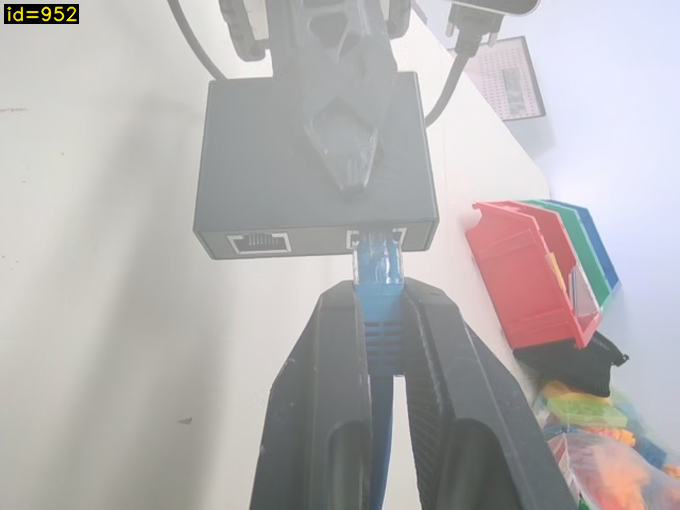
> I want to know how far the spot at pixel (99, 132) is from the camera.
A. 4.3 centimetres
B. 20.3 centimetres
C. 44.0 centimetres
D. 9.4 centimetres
B. 20.3 centimetres
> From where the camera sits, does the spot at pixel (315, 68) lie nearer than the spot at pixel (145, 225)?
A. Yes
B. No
A. Yes
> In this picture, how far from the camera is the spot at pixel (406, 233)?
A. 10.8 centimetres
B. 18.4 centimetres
A. 10.8 centimetres
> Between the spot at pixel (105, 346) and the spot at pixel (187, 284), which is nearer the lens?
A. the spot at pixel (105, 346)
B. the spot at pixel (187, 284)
A. the spot at pixel (105, 346)
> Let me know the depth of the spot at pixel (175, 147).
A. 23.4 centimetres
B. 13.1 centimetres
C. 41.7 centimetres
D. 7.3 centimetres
A. 23.4 centimetres
